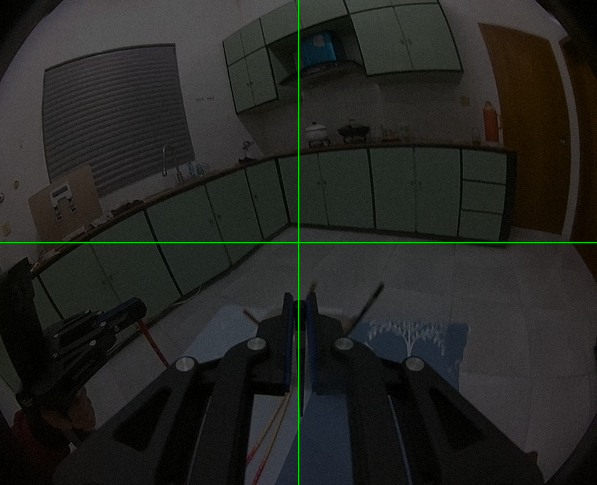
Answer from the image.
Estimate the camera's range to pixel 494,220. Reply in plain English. About 1.25 meters from the camera.
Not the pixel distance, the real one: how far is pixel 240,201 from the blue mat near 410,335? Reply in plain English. Around 1.70 meters.
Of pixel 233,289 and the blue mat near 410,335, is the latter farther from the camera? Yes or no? no
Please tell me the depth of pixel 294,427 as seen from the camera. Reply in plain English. Around 0.29 meters.
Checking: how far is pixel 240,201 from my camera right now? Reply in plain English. Roughly 1.85 meters from the viewpoint.
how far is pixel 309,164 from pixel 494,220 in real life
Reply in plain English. Somewhere around 1.65 meters.
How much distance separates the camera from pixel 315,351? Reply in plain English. 0.08 meters or so.
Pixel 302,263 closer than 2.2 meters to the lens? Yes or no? yes
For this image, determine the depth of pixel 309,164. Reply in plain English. Roughly 1.99 meters from the viewpoint.
